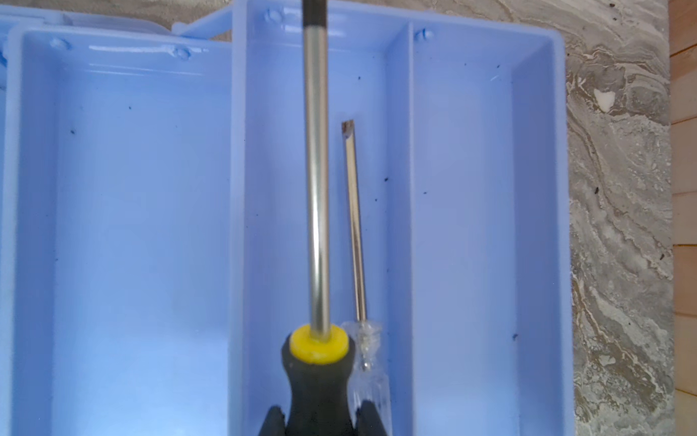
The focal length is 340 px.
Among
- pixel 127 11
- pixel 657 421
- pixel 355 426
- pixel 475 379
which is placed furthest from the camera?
pixel 657 421

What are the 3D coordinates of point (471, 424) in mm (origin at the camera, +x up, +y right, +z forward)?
(-78, 49, 140)

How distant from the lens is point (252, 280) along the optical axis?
0.116m

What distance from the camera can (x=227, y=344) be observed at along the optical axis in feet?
0.470

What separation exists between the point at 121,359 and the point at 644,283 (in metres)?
0.395

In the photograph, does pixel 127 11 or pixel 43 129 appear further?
pixel 127 11

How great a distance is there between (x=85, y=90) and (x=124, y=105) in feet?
0.057

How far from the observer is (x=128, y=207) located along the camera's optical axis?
0.139 meters

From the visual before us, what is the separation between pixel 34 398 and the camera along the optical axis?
118mm

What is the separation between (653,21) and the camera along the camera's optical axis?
340 millimetres

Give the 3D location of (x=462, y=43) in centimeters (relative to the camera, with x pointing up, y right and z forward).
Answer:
(6.2, 4.2, 13.6)

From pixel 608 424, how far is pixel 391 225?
30.0 cm

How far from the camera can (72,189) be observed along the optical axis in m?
0.134

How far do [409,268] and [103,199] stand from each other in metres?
0.131

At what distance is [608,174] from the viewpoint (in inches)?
12.46

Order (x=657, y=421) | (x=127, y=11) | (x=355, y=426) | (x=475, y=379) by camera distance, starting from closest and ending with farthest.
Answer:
1. (x=355, y=426)
2. (x=475, y=379)
3. (x=127, y=11)
4. (x=657, y=421)

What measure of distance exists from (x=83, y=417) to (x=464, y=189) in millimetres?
182

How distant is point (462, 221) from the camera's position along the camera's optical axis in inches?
5.73

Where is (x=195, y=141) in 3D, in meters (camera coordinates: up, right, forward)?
(0.032, -0.070, 0.148)

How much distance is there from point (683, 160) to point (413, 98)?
1.309 ft

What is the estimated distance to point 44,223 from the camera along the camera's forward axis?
0.412 ft

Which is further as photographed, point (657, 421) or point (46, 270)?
point (657, 421)

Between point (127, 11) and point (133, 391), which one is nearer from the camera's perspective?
point (133, 391)
